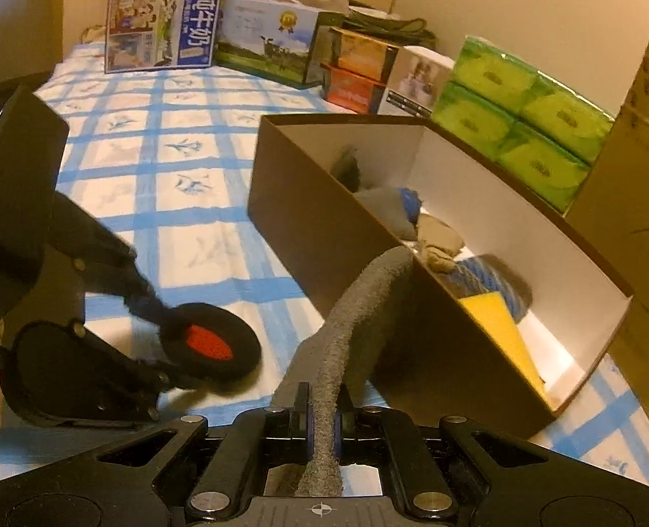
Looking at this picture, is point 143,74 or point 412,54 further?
point 143,74

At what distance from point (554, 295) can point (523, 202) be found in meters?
0.112

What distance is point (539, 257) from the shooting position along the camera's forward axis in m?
0.384

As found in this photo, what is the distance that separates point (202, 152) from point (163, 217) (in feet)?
0.527

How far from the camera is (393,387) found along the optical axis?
0.267 m

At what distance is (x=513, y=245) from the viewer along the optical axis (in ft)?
1.346

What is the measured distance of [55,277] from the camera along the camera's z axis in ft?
0.500

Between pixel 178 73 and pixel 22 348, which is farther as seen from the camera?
pixel 178 73

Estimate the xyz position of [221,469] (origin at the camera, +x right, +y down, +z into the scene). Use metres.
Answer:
(-0.020, 0.039, 0.063)

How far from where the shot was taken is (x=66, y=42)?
1196mm

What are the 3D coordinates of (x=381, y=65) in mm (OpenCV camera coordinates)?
(116, -411, 702)

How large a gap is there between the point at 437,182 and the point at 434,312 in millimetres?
313

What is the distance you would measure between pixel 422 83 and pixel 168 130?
0.436 meters

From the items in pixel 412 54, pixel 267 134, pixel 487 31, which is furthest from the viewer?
pixel 487 31

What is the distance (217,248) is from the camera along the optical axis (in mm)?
366

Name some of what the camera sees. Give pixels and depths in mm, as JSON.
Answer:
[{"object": "milk box", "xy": [165, 30], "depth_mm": 739}, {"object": "brown box", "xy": [322, 235], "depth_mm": 300}, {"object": "yellow sponge", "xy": [499, 326], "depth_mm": 294}]

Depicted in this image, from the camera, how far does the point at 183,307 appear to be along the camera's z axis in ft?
0.946

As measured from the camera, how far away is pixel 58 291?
150 mm
